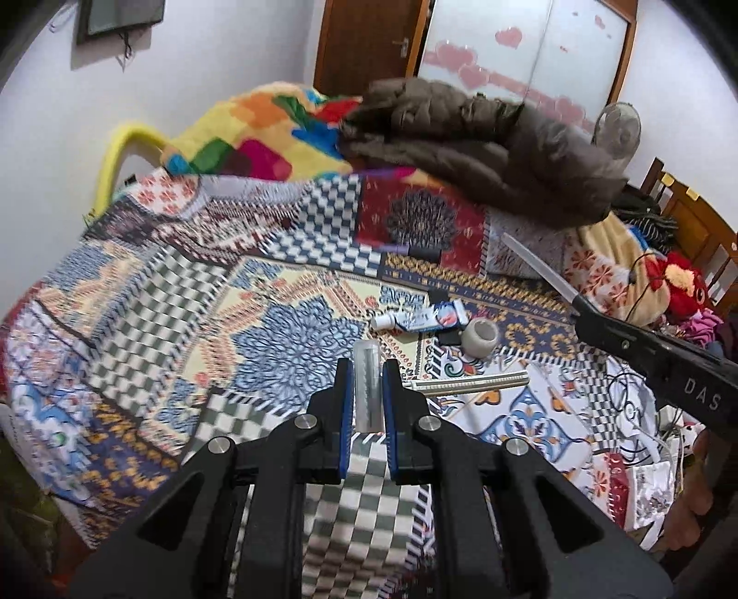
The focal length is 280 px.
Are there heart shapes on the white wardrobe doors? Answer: Yes, pink hearts.
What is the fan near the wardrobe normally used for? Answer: Moving air to cool people.
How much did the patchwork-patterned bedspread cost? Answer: Can't tell from the photo.
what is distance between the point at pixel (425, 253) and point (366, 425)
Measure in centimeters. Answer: Around 30.1 cm.
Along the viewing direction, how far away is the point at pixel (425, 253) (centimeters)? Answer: 37.6 cm.
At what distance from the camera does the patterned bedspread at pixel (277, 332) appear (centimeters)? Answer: Estimated at 26.3 cm.
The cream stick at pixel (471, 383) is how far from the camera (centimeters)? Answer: Roughly 11.7 cm from the viewpoint.
